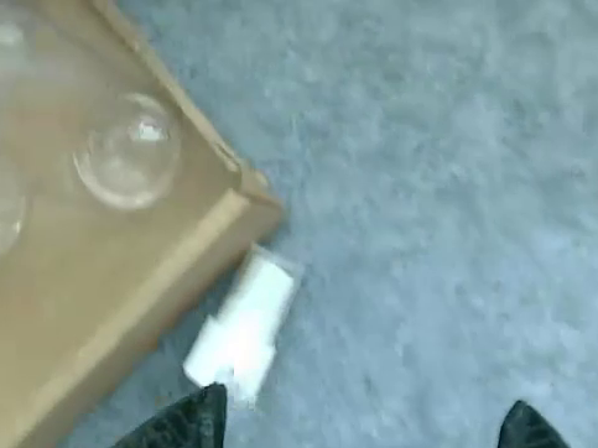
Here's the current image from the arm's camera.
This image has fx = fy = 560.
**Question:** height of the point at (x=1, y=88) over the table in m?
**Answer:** 0.000 metres.

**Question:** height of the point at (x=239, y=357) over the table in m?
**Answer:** 0.019 metres.

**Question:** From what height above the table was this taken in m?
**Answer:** 0.162 metres.

